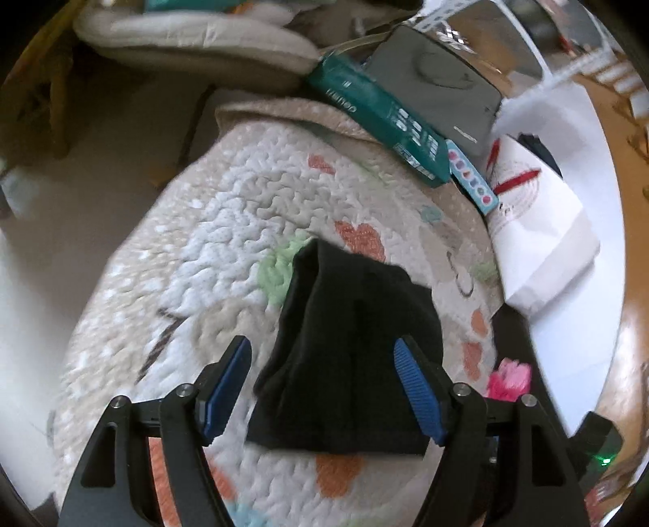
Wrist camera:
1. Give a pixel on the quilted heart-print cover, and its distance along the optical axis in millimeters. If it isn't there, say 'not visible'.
column 195, row 251, 189 millimeters
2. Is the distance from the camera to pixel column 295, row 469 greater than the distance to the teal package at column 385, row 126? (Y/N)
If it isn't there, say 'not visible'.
N
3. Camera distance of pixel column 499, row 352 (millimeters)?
513 millimeters
